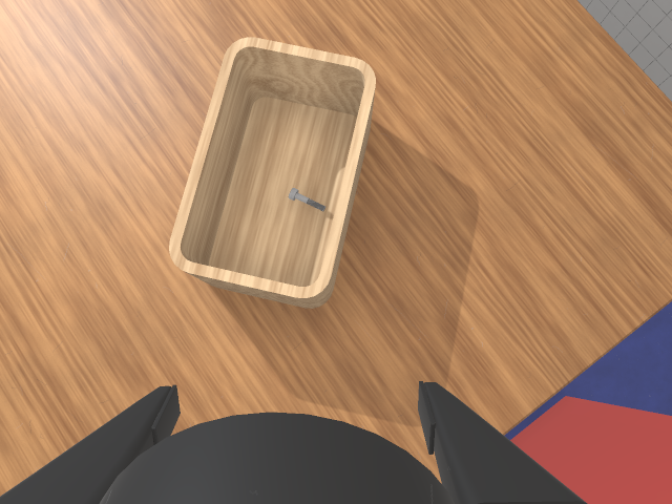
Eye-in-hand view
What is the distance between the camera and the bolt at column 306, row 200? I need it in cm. 42.0 cm
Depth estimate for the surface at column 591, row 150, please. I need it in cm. 43.5 cm
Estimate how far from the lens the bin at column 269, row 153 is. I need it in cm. 43.5 cm
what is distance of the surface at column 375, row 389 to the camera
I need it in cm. 40.2 cm
